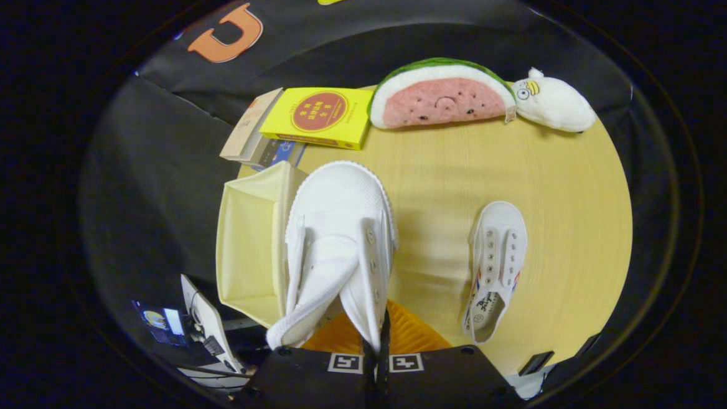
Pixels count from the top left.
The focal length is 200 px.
- From this vantage point, how far off is the red round label at <317, 116>, in centimeters?
- The red round label at <317, 116> sits 41.5 cm from the camera.
- Depth estimate for the open pale-yellow fabric storage box at <246, 246>, please. Answer in centimeters.
- The open pale-yellow fabric storage box at <246, 246> appears at a camera distance of 37.8 cm.
- In this picture, how far from the camera is the tan-covered book at <250, 125>, in centimeters?
- The estimated depth of the tan-covered book at <250, 125> from the camera is 47.2 cm.
- Which is closer to the camera if you compare pixel <390, 99> and pixel <293, 101>?
- Comparing pixel <390, 99> and pixel <293, 101>, the smaller distance from the camera belongs to pixel <390, 99>.
- If you measured from the camera, would pixel <256, 296> or pixel <539, 190> be closer?
- In the depth comparison of pixel <256, 296> and pixel <539, 190>, the closer one is pixel <539, 190>.
- Pixel <370, 168> — depth, in centimeters?
- In camera coordinates, pixel <370, 168> has a depth of 40.8 cm.
